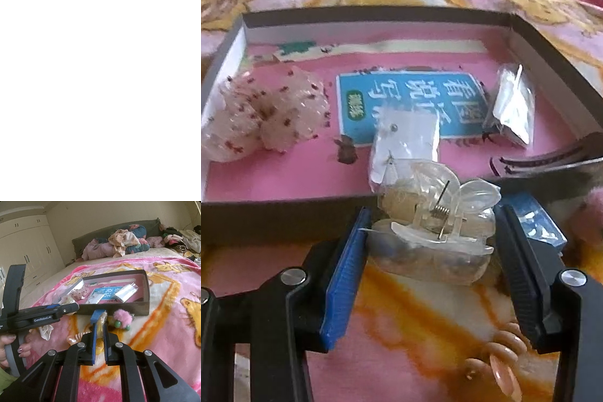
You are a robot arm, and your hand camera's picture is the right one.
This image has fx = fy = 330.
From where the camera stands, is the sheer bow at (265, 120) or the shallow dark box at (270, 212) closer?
The shallow dark box
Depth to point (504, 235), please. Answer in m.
0.103 m
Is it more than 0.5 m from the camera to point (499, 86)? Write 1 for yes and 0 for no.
0
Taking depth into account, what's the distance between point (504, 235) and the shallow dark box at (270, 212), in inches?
4.2 in
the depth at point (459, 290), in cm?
16.9 cm
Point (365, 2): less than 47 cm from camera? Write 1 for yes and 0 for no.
1
